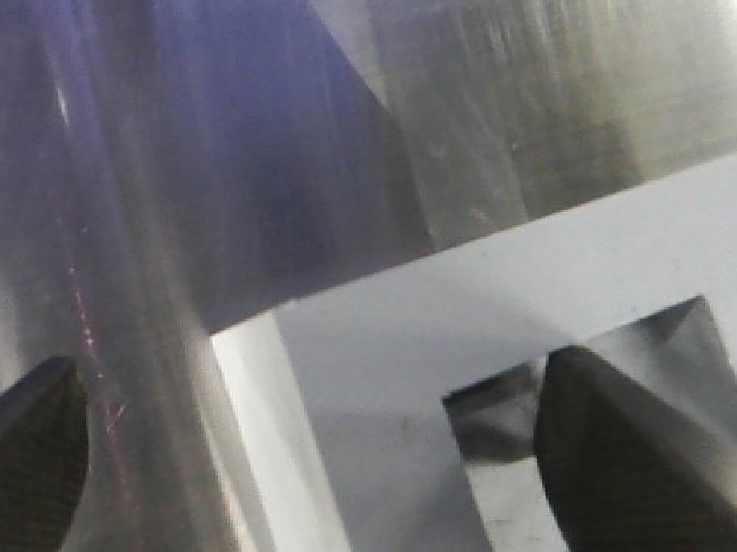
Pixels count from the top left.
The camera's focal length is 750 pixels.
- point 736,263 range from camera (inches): 5.6
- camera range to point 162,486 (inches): 7.2
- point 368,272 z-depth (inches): 7.9
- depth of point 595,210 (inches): 5.5
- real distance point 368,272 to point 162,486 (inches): 2.9
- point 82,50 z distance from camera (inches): 7.4
